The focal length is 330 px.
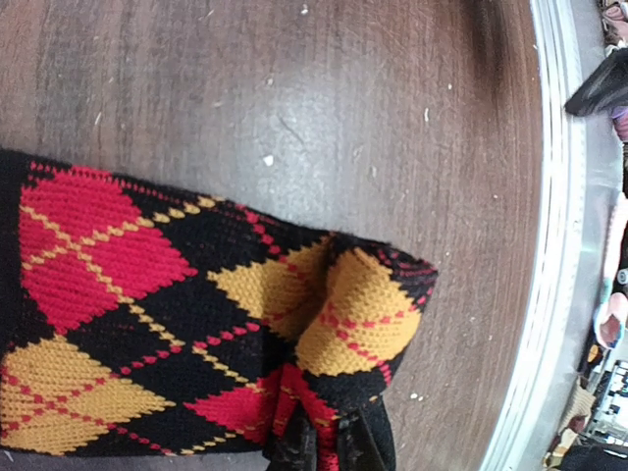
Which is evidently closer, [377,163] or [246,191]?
[246,191]

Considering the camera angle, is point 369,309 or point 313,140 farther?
point 313,140

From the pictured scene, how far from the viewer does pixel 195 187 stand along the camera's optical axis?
0.077 m

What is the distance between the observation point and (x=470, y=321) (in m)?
0.158

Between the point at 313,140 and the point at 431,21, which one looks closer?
the point at 313,140

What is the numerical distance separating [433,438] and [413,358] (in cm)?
7.2

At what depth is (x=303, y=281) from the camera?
0.085 m

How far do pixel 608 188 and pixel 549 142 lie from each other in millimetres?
294

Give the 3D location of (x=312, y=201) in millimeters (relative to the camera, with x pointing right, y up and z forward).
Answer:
(-3, 13, 95)

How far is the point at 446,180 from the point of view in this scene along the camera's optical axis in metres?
0.129

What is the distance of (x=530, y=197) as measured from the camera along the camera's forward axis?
0.183 metres

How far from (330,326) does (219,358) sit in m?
0.030

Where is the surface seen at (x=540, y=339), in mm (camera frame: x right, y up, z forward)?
(190, -82, 238)

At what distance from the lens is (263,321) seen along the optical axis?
0.267 feet

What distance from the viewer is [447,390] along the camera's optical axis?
0.159 m

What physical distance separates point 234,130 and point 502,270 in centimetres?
16.2

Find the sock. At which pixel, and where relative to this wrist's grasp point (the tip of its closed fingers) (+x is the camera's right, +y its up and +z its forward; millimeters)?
(146, 313), offset (-41, 38, -27)

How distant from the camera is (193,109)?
7.3 cm
